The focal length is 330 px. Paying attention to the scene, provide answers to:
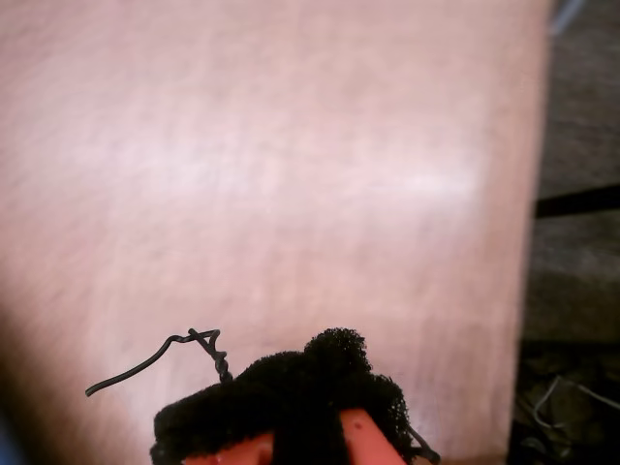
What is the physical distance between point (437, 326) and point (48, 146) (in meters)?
0.183

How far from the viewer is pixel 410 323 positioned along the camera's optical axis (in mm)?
132

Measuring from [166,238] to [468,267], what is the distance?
0.124 metres

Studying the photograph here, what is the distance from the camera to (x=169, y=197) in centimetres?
14.1

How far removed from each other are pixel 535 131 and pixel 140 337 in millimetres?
181

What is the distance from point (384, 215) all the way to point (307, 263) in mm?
37

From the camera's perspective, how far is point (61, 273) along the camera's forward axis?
5.69 inches

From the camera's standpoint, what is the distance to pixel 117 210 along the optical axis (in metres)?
0.143

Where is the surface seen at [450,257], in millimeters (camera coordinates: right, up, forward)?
(67, -10, 131)

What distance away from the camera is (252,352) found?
0.138 meters

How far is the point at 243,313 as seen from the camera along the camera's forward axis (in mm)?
138

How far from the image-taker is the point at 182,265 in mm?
140

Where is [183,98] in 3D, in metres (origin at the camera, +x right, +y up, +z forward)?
(-0.043, 0.057, 0.140)

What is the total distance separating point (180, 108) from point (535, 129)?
0.471ft

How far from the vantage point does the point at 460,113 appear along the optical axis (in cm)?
13.0

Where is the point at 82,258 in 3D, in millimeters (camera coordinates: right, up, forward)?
(-88, -11, 144)

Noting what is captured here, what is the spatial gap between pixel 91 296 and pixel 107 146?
6.6 centimetres

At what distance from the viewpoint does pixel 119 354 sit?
0.466ft
